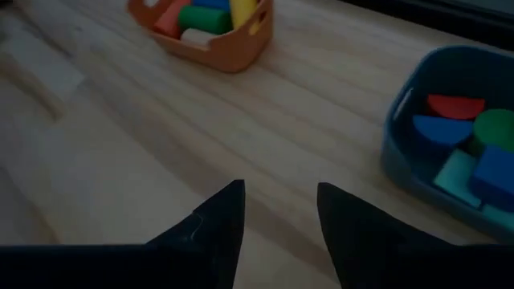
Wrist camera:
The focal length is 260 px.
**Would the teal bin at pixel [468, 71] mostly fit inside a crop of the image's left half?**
No

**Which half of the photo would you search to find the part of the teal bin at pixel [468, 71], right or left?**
Right

